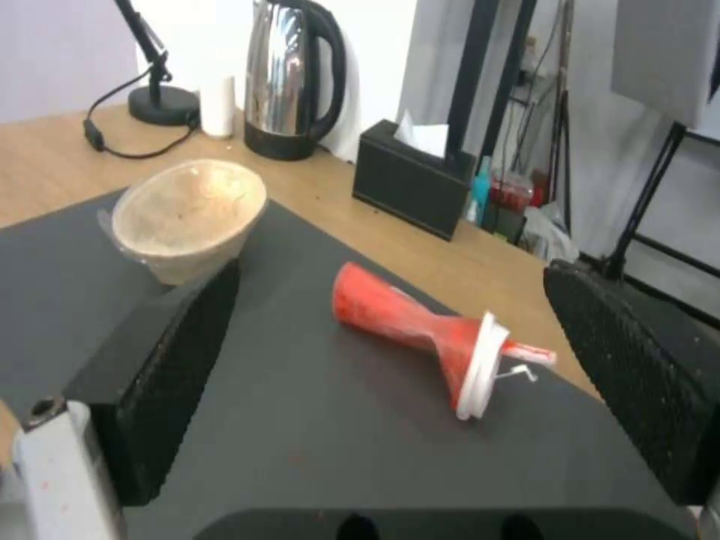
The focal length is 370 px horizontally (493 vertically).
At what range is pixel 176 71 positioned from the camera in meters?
1.025

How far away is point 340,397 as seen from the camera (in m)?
0.384

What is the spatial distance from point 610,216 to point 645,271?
38.9 cm

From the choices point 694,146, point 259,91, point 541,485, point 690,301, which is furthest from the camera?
point 690,301

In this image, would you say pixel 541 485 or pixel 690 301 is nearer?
pixel 541 485

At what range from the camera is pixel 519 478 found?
1.176ft

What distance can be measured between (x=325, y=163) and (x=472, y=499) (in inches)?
23.61

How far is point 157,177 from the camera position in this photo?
1.559 ft

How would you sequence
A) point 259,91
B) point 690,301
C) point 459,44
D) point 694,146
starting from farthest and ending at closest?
point 690,301, point 694,146, point 459,44, point 259,91

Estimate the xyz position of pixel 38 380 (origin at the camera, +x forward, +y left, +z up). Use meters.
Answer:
(0.329, 0.290, -0.075)

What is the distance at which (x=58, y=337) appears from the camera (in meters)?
0.364

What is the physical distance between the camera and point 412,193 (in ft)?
2.170

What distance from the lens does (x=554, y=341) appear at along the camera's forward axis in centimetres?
52.7

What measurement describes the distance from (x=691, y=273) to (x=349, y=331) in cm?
300.7

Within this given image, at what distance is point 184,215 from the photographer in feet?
1.644

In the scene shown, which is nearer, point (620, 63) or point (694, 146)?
point (620, 63)

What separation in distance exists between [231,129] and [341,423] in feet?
1.956

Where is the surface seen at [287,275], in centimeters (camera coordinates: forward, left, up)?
(50.7, 10.0, -0.6)

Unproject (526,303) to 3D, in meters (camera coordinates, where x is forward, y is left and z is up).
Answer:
(0.582, -0.265, -0.041)

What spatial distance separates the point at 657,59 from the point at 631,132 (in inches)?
50.38

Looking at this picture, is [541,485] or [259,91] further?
[259,91]

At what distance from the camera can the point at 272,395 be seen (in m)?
0.369

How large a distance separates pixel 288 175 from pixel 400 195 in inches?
8.85
